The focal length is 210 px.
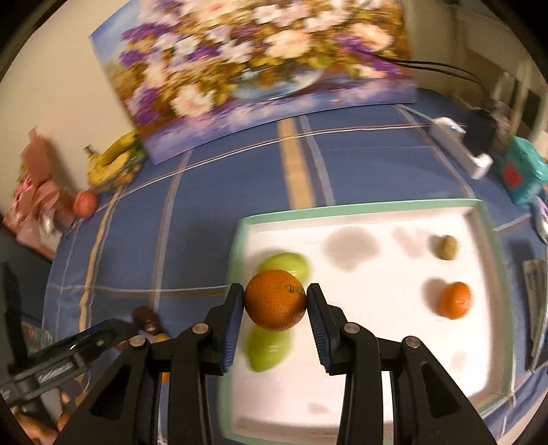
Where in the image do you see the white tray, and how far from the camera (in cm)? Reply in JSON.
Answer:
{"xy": [408, 311], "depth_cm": 15.7}

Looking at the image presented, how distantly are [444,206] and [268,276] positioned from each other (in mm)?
206

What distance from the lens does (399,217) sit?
0.645ft

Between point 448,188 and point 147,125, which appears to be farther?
point 147,125

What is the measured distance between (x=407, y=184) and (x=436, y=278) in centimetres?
12.0

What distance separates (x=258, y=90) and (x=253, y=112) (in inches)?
1.71

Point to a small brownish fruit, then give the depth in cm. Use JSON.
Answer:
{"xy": [448, 247], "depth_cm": 15.3}

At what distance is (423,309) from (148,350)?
211 mm

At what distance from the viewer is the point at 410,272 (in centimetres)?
17.3

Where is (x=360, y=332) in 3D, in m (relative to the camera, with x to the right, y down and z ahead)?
(0.036, 0.040, 0.074)

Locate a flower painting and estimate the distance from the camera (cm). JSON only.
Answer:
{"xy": [267, 65], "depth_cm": 26.9}

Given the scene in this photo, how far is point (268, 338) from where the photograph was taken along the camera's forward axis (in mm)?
151

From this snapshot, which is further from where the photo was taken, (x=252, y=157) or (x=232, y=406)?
(x=252, y=157)

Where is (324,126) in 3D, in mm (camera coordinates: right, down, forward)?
(84, -178, 306)

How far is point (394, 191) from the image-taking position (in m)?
0.217

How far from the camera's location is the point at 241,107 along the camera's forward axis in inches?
12.93

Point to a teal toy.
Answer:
(524, 171)

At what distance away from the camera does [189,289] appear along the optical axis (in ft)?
0.763

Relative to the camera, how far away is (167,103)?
1.003 feet

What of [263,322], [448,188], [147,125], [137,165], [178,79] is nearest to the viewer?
[263,322]

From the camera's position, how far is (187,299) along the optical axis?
227 millimetres
